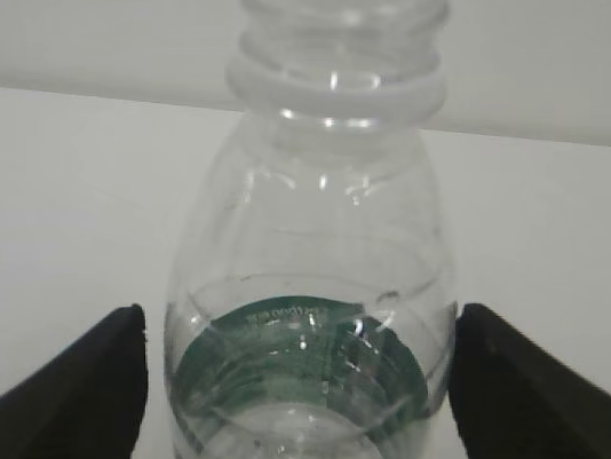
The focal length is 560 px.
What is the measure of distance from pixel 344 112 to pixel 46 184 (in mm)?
226

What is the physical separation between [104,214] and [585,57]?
0.35 m

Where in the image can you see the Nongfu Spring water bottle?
(320, 297)

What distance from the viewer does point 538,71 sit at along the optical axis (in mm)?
420

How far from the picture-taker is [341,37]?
410mm

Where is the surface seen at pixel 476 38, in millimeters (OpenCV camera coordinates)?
(124, -139, 406)

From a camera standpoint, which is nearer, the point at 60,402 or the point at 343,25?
the point at 60,402

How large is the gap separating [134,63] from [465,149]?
259 mm

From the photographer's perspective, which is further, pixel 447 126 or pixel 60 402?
pixel 447 126

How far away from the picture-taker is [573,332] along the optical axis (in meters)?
0.26

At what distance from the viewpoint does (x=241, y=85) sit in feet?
1.44

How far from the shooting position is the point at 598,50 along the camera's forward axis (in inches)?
16.02

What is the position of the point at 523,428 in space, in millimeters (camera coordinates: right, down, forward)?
(33, 30, 86)

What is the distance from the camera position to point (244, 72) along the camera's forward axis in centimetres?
43.2

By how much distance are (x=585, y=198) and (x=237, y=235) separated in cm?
22.1

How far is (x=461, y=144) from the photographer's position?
0.41 metres

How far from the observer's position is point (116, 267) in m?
0.27

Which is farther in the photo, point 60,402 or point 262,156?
point 262,156
